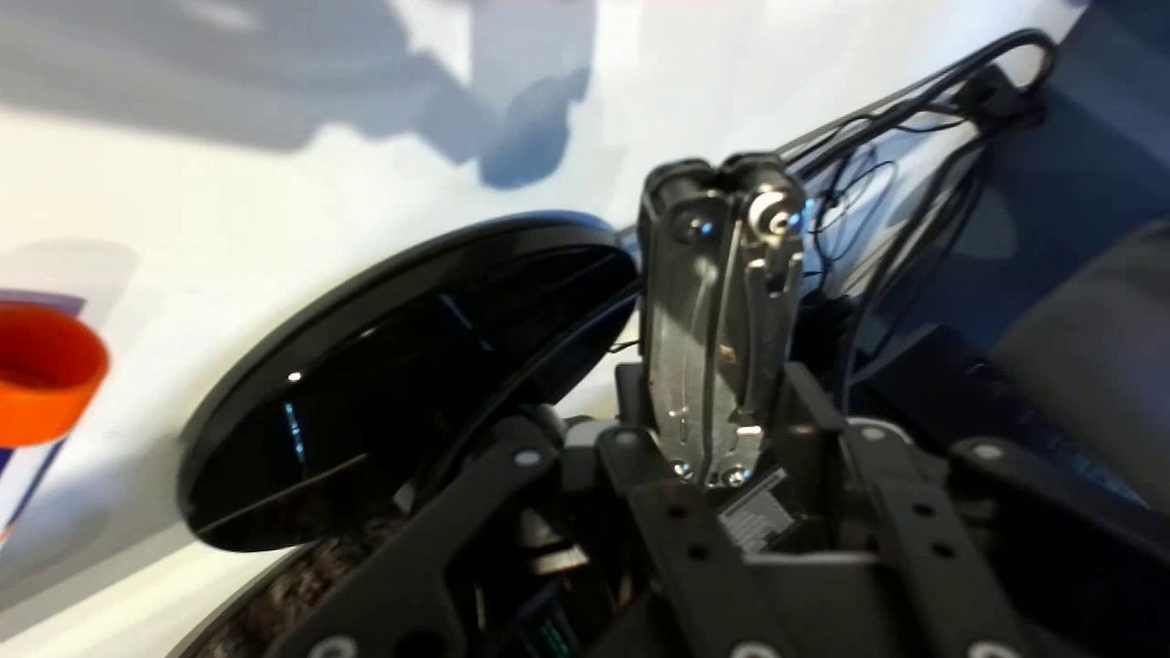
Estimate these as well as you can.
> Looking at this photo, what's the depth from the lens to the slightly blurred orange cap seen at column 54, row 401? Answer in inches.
I'd say 5.5 inches.
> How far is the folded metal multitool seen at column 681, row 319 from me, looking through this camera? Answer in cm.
14.7 centimeters.
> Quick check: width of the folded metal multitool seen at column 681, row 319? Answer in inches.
Looks like 1.3 inches.
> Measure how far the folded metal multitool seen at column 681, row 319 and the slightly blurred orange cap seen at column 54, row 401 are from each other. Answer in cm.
About 13.3 centimeters.
